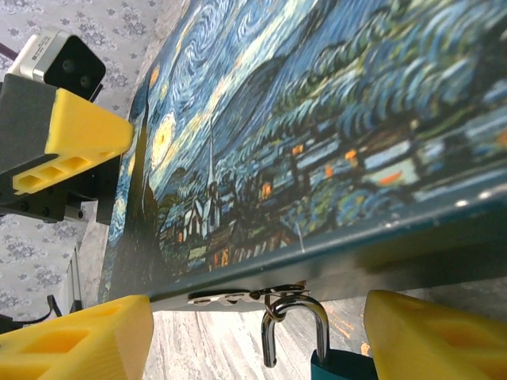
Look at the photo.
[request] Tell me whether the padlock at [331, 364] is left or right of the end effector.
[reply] right
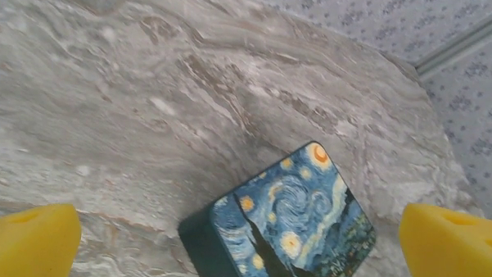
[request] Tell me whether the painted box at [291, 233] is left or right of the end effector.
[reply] right
